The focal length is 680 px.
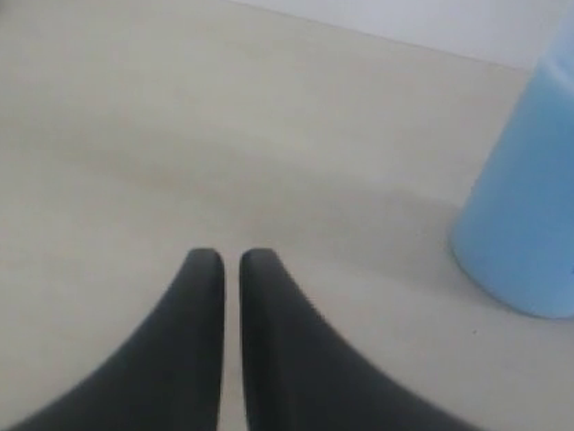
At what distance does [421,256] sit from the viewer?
423mm

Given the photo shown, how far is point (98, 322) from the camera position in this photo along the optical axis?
0.325 m

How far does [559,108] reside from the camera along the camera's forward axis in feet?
1.149

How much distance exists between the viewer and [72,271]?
1.128 ft

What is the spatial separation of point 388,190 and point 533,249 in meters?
0.110

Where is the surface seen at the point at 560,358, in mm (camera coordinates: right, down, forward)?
(145, 75, 386)

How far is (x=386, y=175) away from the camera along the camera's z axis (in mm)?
483

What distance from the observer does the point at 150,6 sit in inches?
24.02

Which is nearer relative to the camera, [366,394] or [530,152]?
[366,394]

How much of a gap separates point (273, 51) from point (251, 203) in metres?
0.222

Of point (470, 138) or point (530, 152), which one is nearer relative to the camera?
point (530, 152)

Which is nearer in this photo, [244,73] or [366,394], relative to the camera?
[366,394]

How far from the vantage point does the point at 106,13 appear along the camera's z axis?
57.7 cm

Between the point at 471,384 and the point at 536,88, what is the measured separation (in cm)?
15.5

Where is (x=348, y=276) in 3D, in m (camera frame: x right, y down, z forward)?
(0.035, 0.034, 0.393)

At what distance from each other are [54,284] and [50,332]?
29 millimetres

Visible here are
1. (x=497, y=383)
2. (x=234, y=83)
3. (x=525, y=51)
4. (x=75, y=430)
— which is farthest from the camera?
(x=525, y=51)

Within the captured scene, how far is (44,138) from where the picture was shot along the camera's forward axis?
421 mm

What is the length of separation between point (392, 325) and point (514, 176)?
0.105 m

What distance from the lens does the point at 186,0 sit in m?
0.640

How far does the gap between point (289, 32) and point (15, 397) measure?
0.444 m

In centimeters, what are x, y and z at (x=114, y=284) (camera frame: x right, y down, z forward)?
(-8.7, 3.5, 34.5)

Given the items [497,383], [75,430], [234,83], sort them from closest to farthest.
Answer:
[75,430]
[497,383]
[234,83]
